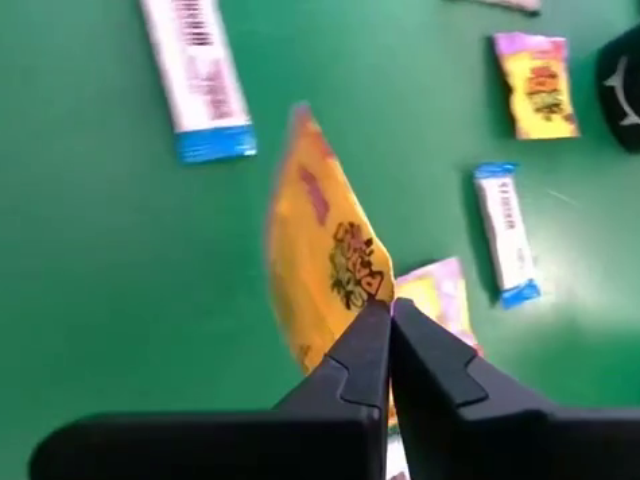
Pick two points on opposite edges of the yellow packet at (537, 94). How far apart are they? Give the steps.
Real span ~ 7.3 cm
Edge pixels: (529, 34), (543, 138)
Span in the image = sqrt((543 - 529)**2 + (138 - 34)**2) = 105 px
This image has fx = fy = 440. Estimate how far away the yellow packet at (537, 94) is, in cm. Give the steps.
Depth = focal length * real span / span in the image = 440 * 7.3 / 105 = 30.6 cm
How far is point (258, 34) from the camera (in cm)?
21.1
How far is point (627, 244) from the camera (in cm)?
36.4
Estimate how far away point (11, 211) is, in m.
0.155
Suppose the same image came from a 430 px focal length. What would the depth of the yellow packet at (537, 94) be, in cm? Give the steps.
Depth = focal length * real span / span in the image = 430 * 7.3 / 105 = 29.9 cm
